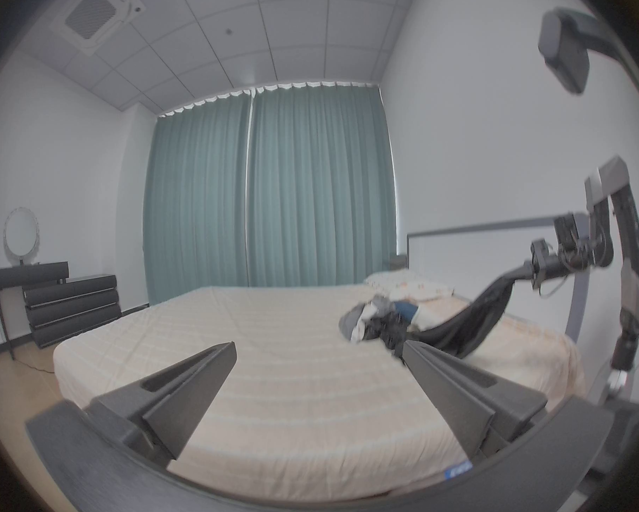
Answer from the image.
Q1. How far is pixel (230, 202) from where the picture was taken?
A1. 1.94 meters

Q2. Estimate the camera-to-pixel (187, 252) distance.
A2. 1.97 meters

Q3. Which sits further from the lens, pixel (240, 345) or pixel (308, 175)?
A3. Pixel (308, 175)

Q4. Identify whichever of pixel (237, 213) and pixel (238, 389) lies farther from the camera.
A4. Pixel (237, 213)

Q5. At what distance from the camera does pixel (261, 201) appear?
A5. 1.95 meters

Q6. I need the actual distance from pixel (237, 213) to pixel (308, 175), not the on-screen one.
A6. 0.91 meters

